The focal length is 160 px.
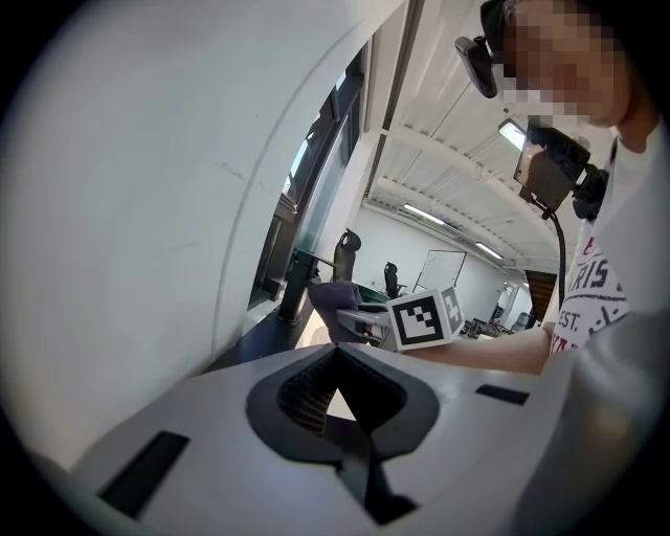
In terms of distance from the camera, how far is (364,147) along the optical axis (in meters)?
1.851

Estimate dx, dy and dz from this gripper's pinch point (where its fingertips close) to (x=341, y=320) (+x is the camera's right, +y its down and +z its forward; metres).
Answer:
(0.004, 0.041, 0.161)

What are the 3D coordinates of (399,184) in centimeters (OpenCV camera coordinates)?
(168.1, -216.0, 367.7)

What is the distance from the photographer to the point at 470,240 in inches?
167.16

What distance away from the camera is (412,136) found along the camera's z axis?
178.7 centimetres

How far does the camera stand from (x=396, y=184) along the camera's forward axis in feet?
12.111

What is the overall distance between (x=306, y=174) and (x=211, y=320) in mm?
1089

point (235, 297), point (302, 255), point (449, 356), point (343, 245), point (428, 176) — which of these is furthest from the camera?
point (428, 176)

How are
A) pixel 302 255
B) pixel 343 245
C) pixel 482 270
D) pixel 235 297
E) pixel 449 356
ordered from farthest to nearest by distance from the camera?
pixel 482 270, pixel 343 245, pixel 302 255, pixel 235 297, pixel 449 356

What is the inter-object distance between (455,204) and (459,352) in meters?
4.615

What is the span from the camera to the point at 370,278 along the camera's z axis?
474.9cm

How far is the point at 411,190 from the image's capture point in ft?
12.010

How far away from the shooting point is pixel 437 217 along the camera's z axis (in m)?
3.980

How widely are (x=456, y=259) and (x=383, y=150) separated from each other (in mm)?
2477

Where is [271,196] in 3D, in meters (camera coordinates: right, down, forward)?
(-0.114, -0.129, 0.260)

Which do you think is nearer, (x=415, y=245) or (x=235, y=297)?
(x=235, y=297)

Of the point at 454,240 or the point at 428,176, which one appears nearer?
the point at 428,176

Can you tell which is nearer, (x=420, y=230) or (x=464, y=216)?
(x=464, y=216)

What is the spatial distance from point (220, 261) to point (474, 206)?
4658mm

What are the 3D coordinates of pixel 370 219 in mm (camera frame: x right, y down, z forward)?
(1119, -1533, 4830)

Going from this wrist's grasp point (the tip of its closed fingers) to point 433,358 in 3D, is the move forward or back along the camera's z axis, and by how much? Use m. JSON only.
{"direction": "forward", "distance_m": 0.061}

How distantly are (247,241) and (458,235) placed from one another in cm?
594.0

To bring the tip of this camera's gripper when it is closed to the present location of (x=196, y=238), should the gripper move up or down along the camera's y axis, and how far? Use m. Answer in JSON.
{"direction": "up", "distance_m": 0.087}

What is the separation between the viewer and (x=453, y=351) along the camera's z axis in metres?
0.164

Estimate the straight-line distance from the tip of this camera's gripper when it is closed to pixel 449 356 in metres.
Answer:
0.161

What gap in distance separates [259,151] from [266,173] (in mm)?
40

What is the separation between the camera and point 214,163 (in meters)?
0.129
